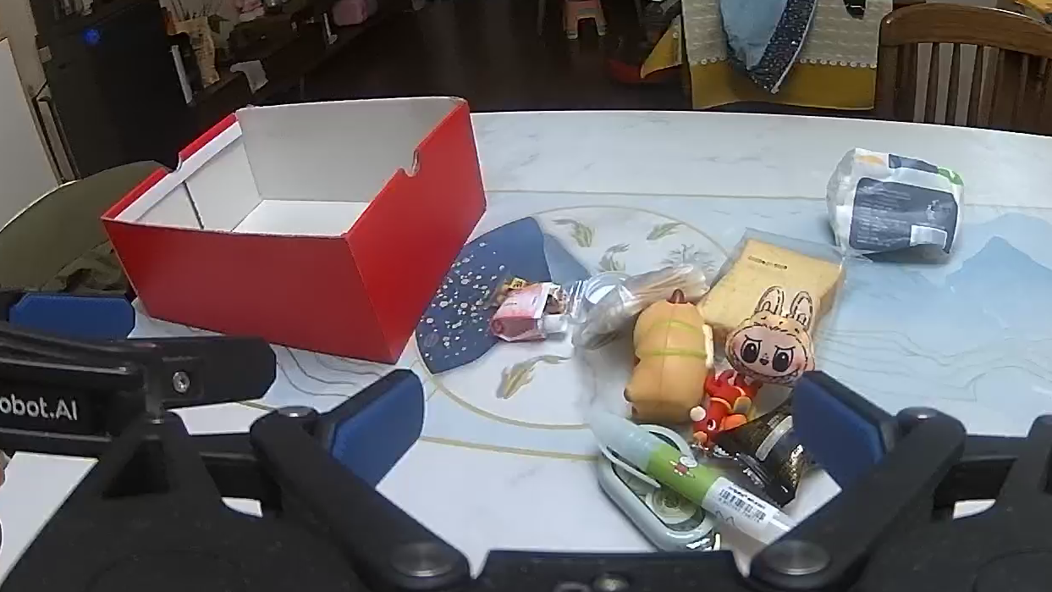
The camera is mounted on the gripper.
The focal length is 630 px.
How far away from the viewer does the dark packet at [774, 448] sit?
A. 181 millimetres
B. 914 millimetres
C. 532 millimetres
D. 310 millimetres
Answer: D
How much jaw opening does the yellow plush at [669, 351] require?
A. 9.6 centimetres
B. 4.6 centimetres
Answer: B
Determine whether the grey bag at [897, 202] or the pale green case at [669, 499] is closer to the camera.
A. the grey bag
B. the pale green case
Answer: B
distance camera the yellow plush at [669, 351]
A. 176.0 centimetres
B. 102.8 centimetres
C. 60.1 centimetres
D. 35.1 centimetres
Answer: D
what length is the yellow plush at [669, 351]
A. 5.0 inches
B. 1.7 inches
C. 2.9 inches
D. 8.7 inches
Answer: C
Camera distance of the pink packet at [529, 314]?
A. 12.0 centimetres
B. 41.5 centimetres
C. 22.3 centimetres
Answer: B
